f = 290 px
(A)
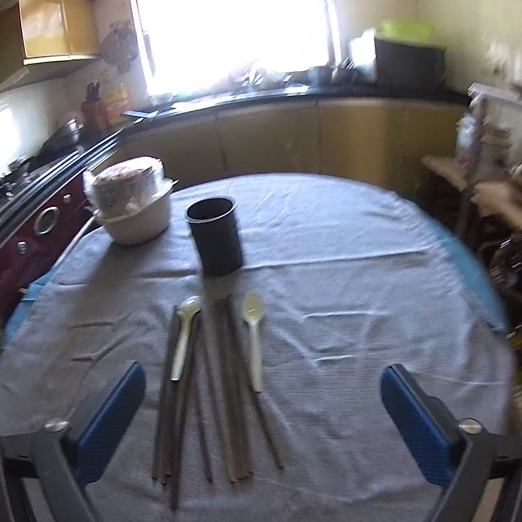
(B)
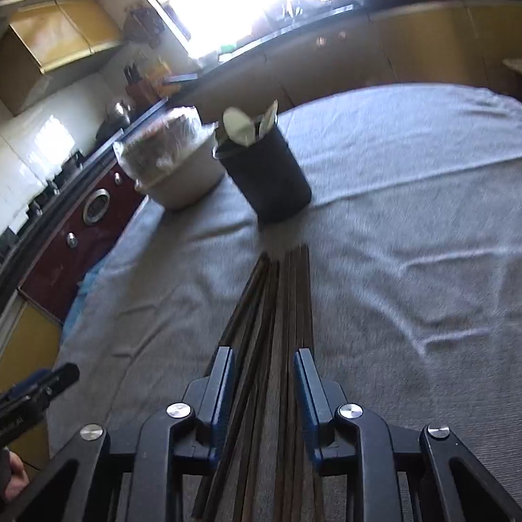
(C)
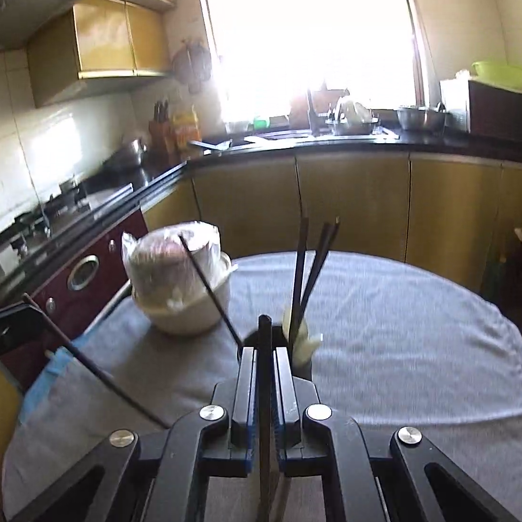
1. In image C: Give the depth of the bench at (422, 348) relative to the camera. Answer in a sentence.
The scene depth at the bench at (422, 348) is 38.0 centimetres.
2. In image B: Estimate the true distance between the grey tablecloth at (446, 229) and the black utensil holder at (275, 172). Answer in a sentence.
The 3D distance between the grey tablecloth at (446, 229) and the black utensil holder at (275, 172) comes to 17.8 centimetres.
